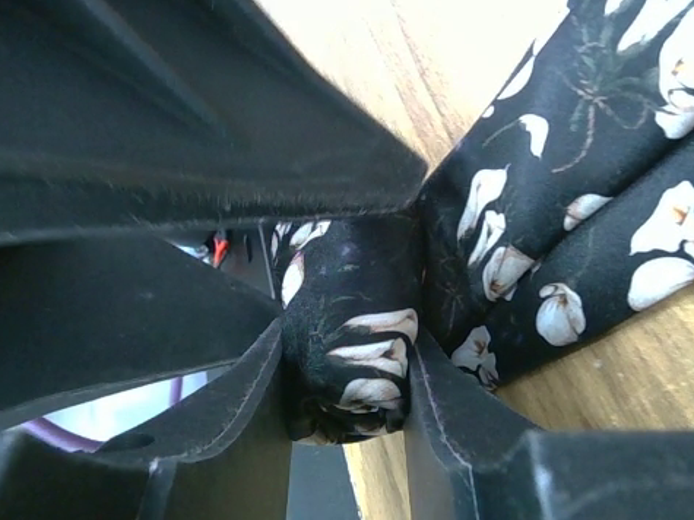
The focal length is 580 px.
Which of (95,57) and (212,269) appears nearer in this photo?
(95,57)

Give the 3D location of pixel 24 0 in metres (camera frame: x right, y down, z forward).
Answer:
(-0.046, -0.037, 0.082)

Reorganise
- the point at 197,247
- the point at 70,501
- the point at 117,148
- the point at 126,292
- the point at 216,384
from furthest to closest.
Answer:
the point at 197,247 → the point at 126,292 → the point at 216,384 → the point at 117,148 → the point at 70,501

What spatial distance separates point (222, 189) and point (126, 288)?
90 millimetres

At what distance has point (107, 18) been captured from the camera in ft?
0.266

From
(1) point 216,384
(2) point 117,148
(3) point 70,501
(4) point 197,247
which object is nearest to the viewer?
(3) point 70,501

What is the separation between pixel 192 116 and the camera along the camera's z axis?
86 mm

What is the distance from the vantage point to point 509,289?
0.124 meters

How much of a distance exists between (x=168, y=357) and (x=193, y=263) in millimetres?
29

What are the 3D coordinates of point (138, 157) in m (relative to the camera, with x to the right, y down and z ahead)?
(-0.029, -0.014, 0.080)

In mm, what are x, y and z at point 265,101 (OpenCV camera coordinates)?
(-13, -26, 95)

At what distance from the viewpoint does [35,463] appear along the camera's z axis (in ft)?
0.121

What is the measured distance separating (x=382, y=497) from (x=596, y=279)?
96 mm

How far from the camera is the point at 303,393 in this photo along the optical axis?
0.359 feet

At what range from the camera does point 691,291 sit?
0.295 ft

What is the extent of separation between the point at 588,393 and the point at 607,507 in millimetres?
82

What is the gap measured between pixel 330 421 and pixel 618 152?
2.87 inches

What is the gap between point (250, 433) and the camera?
84mm

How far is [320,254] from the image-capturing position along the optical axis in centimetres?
11.5

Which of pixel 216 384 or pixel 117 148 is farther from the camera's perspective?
pixel 216 384

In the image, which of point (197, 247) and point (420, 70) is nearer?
point (420, 70)

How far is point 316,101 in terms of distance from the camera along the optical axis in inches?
3.94

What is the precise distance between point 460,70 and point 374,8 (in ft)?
0.203
